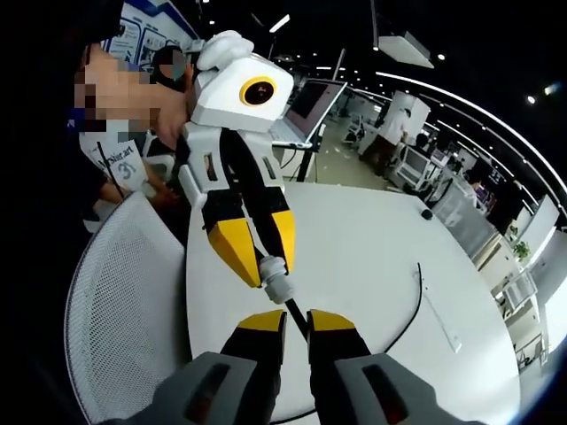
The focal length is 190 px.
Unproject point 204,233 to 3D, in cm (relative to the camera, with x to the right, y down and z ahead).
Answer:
(-19.4, 2.8, 39.2)

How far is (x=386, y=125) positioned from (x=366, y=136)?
0.639 m

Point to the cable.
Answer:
[299,315]

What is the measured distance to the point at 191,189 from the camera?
11.1 centimetres

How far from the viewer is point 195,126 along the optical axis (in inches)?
4.61

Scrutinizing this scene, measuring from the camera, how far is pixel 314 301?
0.340 meters

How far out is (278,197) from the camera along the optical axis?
0.152 m

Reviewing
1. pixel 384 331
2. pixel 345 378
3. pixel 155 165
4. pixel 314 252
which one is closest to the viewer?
pixel 345 378

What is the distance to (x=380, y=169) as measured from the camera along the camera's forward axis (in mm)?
3210

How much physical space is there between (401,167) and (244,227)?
2.989 meters

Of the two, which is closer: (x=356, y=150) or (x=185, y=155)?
(x=185, y=155)

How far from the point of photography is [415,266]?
494 millimetres

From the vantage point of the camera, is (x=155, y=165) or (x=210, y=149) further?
(x=155, y=165)

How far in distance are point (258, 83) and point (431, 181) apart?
3.196m

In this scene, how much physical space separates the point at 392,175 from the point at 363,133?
1.384 m

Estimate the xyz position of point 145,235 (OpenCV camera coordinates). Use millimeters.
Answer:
(-244, 25, 247)

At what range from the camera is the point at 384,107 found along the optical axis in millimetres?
4051

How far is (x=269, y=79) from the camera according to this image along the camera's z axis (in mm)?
100

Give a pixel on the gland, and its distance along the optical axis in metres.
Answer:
(275, 280), 0.120 metres
